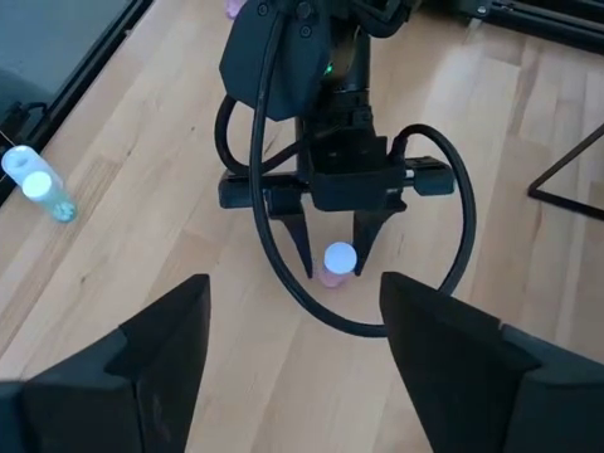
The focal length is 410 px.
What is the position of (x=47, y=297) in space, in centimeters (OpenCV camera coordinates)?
(-24.4, 6.8, 36.5)

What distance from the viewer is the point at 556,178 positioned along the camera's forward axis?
0.461 meters

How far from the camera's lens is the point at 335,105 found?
0.922 ft

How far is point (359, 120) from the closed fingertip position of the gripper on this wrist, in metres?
0.199

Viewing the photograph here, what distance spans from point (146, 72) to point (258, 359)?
0.362m

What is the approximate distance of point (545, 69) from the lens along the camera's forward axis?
0.522 m

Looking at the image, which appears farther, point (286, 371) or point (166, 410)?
point (286, 371)

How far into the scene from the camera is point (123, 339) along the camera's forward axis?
6.6 centimetres

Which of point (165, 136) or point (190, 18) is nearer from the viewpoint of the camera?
point (165, 136)

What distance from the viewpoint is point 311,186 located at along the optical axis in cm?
26.6

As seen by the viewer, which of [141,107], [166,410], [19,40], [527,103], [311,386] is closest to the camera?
[166,410]

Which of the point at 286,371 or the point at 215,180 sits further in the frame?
the point at 215,180

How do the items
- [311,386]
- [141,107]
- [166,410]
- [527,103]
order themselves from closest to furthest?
[166,410], [311,386], [141,107], [527,103]

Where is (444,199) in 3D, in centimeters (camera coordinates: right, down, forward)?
(14.9, -2.9, 44.0)

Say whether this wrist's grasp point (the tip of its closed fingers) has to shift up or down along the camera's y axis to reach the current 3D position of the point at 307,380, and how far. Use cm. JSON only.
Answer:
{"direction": "down", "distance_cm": 11.8}

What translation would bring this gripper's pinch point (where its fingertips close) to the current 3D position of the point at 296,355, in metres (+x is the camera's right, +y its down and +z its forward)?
(-0.007, 0.098, 0.256)

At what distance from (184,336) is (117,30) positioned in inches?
21.56

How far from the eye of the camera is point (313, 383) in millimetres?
358

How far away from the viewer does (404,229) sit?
42.3 cm

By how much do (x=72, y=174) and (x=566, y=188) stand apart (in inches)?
21.03

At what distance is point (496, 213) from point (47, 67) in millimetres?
1091

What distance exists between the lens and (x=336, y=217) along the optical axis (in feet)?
1.383

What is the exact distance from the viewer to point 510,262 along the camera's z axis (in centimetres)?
41.8

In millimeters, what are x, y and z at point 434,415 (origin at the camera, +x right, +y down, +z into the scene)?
(27, 39, 86)

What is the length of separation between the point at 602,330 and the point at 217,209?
15.11 inches

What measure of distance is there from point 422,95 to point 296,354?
334 millimetres

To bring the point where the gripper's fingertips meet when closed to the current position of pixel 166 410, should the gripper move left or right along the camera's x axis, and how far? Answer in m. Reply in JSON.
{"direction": "left", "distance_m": 0.024}
